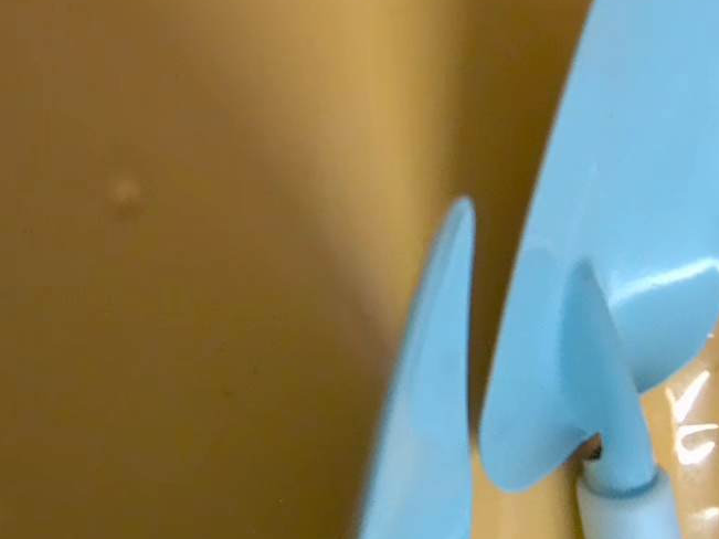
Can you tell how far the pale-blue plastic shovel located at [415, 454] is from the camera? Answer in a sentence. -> The pale-blue plastic shovel located at [415, 454] sits 110 millimetres from the camera.
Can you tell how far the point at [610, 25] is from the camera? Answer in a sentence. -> The point at [610, 25] sits 106 millimetres from the camera.
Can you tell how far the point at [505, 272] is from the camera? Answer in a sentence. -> The point at [505, 272] sits 124 millimetres from the camera.
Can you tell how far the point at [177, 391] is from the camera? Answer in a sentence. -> The point at [177, 391] sits 94 millimetres from the camera.
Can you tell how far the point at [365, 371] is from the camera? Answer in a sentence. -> The point at [365, 371] sits 111 millimetres from the camera.
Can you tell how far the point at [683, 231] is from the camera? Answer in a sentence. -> The point at [683, 231] sits 141 millimetres from the camera.
